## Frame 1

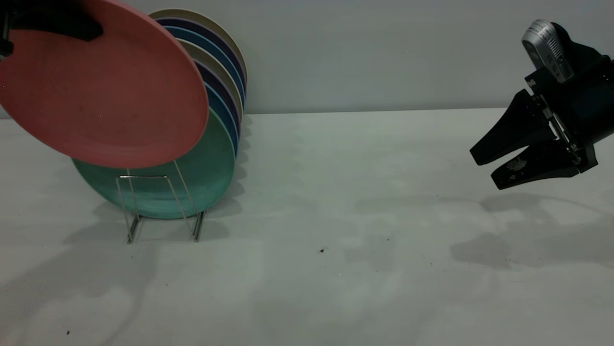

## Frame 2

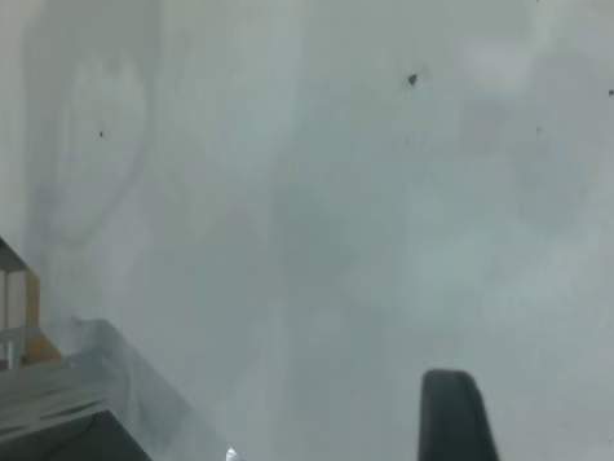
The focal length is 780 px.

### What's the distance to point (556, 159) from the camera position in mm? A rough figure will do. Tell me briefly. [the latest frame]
Depth: 270 millimetres.

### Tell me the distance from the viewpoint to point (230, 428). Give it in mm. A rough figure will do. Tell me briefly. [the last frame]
453 millimetres, roughly.

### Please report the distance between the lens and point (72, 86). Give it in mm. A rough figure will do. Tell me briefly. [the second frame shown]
564 millimetres.

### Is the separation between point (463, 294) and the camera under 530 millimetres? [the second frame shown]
Yes.

